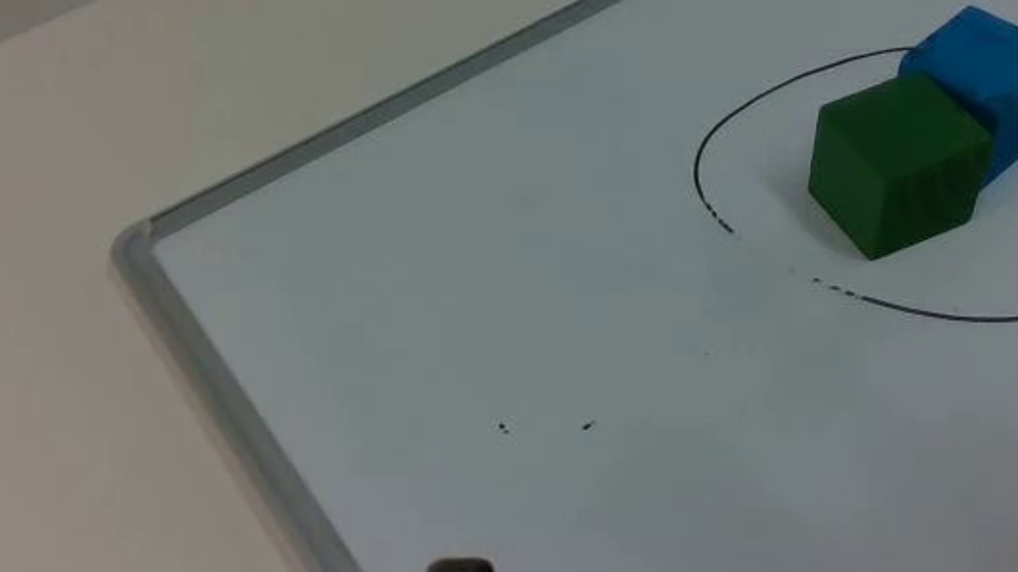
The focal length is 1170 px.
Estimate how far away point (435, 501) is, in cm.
44.4
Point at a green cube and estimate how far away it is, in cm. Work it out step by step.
Location: (903, 154)
Edges: (814, 196), (983, 129)
Size in pixels = √((983 − 814)² + (196 − 129)²) = 182 px
Actual size ≈ 7.5 cm
Distance = focal length × actual size / size in pixels = 1170 × 7.5 / 182 = 48.2 cm
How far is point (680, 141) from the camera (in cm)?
56.0
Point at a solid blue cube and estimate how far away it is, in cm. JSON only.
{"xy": [992, 64], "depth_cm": 49.1}
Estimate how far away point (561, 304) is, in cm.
50.1
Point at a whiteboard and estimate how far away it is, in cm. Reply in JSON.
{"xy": [782, 513], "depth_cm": 42.5}
